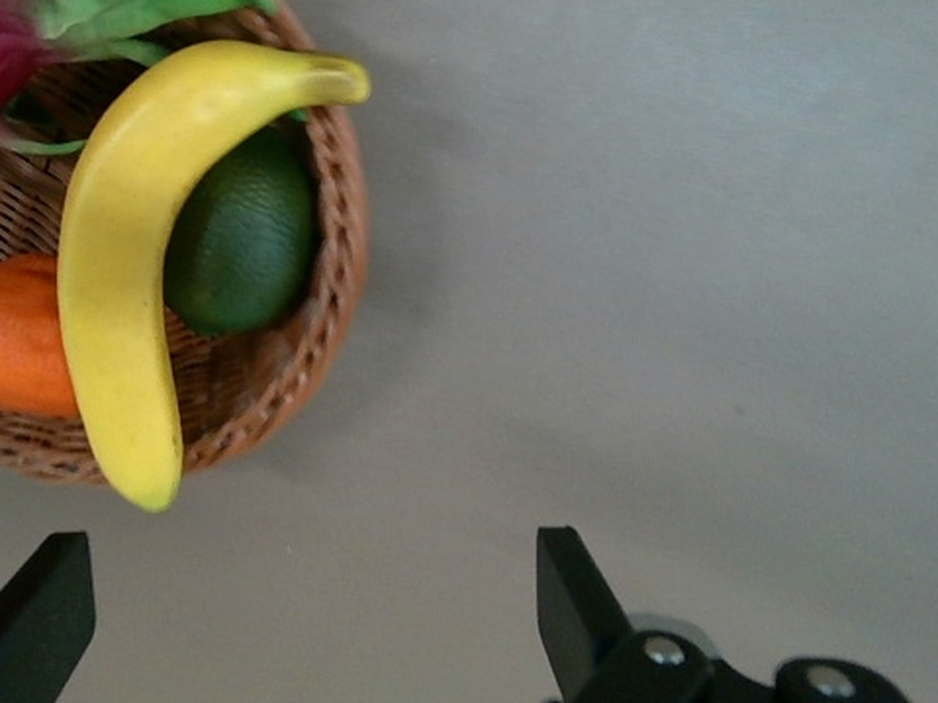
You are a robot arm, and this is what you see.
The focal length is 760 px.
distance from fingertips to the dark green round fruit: 14.6 cm
